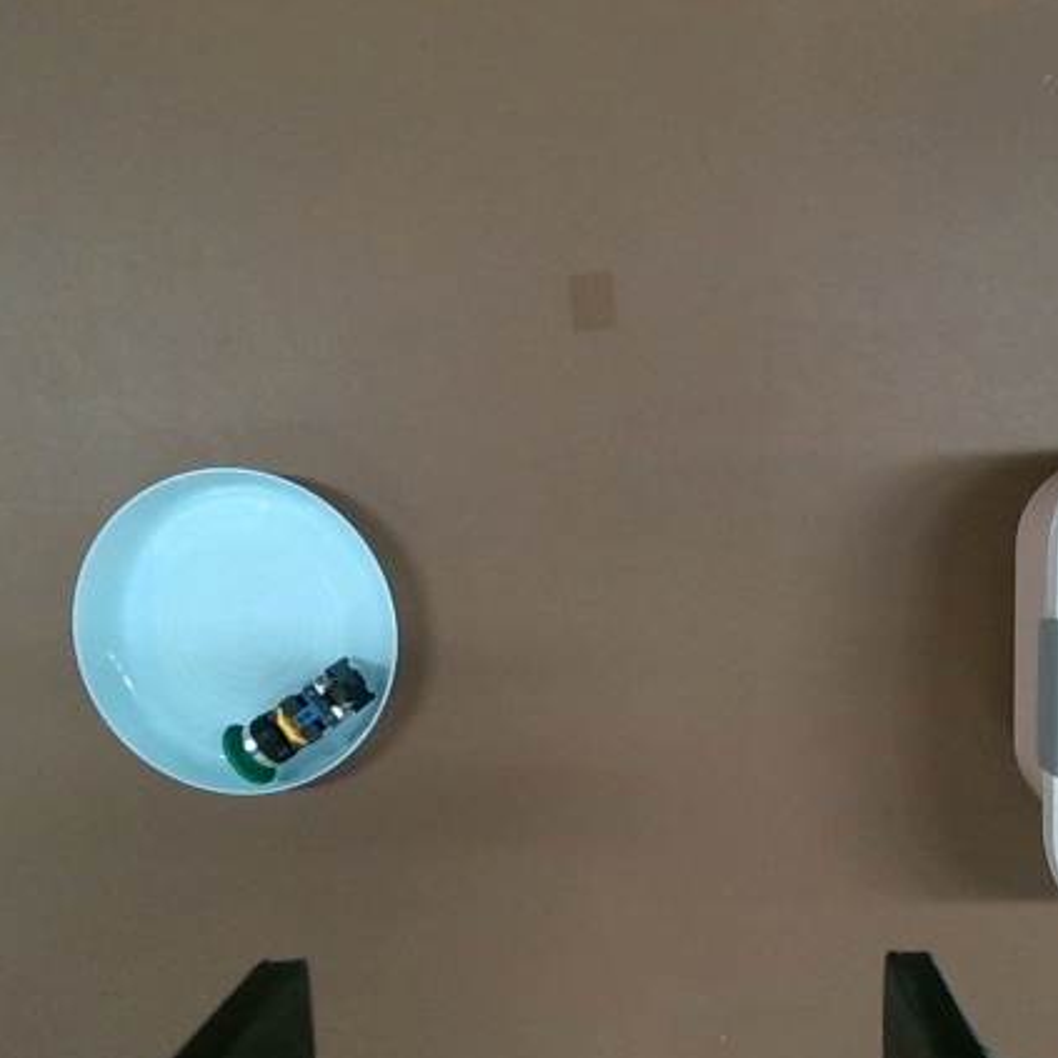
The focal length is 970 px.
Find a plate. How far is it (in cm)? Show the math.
Pixel: (226, 584)
Opposite edges: (235, 468), (235, 794)
Size in pixels = 794 - 468 = 326 px
Real size ≈ 18.5 cm
Depth = focal length × real size / size in pixels = 970 × 18.5 / 326 = 55.0 cm
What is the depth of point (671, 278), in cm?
52.5
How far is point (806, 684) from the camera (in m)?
0.55
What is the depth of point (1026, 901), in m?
0.56
